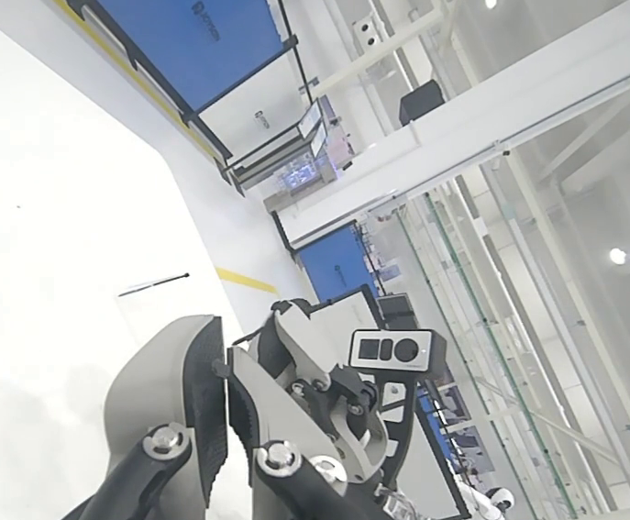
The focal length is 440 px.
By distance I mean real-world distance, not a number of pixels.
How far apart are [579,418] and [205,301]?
4.798 m

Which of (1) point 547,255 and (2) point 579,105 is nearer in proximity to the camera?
(2) point 579,105

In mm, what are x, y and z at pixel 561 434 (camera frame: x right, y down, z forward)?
(2397, 1729, 4395)

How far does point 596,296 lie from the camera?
4.129m

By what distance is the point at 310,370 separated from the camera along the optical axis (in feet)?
0.725

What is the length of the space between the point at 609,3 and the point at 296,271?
264.3 centimetres

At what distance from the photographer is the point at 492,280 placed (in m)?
4.687

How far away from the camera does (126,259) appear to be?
448mm

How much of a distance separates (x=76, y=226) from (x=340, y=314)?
81.3cm

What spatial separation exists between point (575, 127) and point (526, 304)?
1573 millimetres

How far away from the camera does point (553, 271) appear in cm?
430.4

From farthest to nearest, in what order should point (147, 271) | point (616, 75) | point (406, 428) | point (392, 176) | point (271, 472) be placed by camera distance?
point (392, 176) → point (616, 75) → point (147, 271) → point (406, 428) → point (271, 472)

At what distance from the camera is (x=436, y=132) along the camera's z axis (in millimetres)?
3431

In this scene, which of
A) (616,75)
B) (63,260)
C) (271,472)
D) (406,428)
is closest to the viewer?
(271,472)

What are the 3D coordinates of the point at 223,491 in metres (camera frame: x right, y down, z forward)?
(-0.092, 0.242, 0.393)

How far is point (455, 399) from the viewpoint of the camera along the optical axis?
466.1 centimetres

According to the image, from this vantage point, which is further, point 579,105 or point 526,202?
point 526,202

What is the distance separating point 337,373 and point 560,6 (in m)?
4.030

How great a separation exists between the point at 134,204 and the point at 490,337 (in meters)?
4.698

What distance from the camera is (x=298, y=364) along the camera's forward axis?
224mm

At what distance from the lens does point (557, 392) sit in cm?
441.9

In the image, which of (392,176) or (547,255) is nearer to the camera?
(392,176)

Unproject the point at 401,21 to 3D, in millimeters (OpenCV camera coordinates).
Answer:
(710, -2103, 4533)
